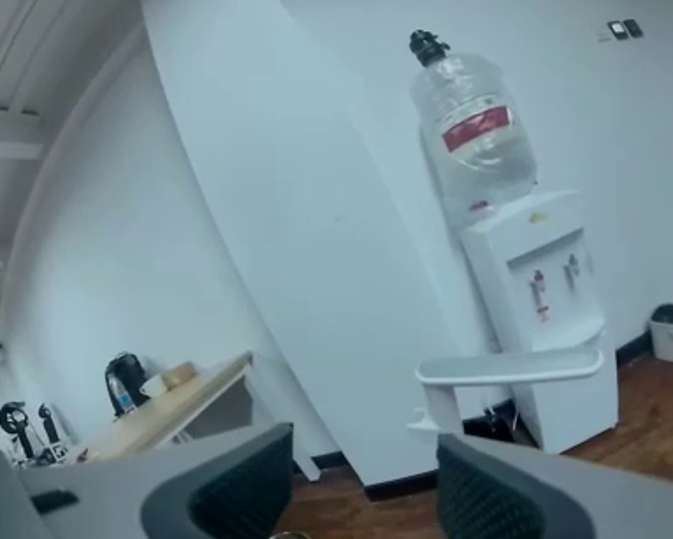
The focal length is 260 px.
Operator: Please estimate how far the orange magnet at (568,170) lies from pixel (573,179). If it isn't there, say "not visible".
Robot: not visible
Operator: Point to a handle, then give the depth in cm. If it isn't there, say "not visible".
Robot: (513,371), 13.4 cm
